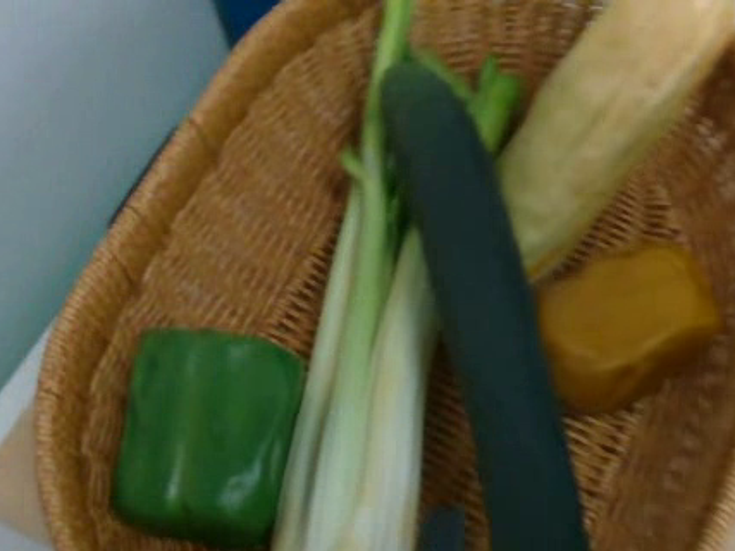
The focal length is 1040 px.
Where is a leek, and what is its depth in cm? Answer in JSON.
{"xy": [357, 467], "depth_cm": 40.4}
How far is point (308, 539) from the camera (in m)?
0.39
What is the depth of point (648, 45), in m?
0.42
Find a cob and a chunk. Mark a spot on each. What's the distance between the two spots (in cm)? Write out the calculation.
Cob: at (606, 112), depth ≈ 42.7 cm
Chunk: at (627, 321), depth ≈ 42.5 cm
Difference in the image plane ≈ 8.6 cm
Depth difference = 42.7 - 42.5 = 0.2 cm
Total distance = sqrt(difference in the image plane^2 + depth difference^2) = sqrt(8.6^2 + 0.2^2) = 8.6 cm
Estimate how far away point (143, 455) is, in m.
0.39
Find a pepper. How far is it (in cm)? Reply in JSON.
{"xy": [207, 436], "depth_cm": 38.8}
